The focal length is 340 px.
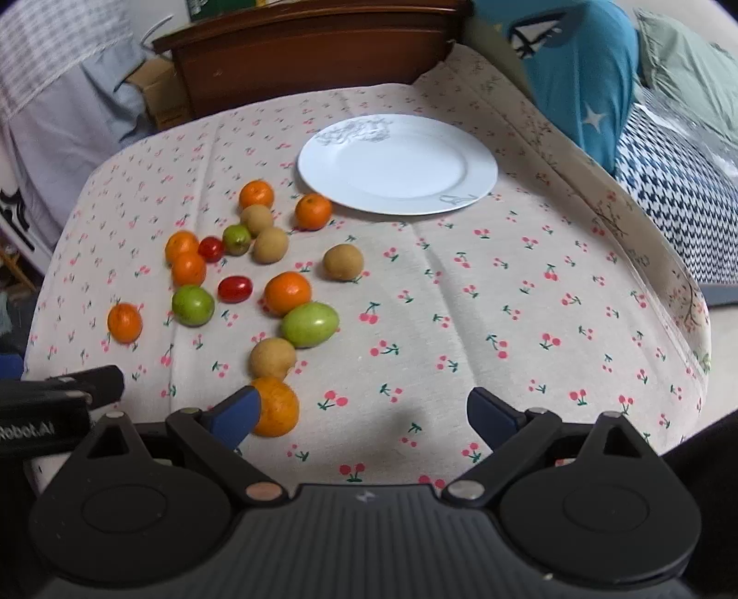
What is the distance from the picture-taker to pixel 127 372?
0.704 feet

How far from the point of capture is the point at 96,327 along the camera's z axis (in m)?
0.237

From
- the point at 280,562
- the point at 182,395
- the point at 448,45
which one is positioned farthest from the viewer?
the point at 448,45

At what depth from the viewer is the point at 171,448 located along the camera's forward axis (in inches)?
3.03

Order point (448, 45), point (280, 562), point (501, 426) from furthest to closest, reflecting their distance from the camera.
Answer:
point (448, 45), point (501, 426), point (280, 562)

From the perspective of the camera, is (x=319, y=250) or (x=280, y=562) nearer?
(x=280, y=562)

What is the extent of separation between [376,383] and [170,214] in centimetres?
27.8

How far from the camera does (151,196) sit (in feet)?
1.097

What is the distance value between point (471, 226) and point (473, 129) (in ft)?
0.619

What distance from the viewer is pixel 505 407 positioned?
10.7cm

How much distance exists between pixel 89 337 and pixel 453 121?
48.3 cm

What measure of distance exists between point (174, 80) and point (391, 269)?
2.071ft

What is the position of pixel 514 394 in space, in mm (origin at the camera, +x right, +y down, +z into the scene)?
(92, 52, 192)

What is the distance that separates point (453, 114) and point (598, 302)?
321 millimetres

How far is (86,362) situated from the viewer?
0.717 feet

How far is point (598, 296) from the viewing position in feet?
0.761

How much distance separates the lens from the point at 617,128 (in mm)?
223

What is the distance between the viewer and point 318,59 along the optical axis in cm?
42.3

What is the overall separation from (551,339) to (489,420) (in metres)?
0.131

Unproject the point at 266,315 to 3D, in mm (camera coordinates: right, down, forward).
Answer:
(-69, 5, 236)

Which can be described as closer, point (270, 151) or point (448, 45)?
point (270, 151)

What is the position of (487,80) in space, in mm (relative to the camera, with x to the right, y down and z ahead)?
(154, -285, 339)

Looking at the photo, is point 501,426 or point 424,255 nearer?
point 501,426
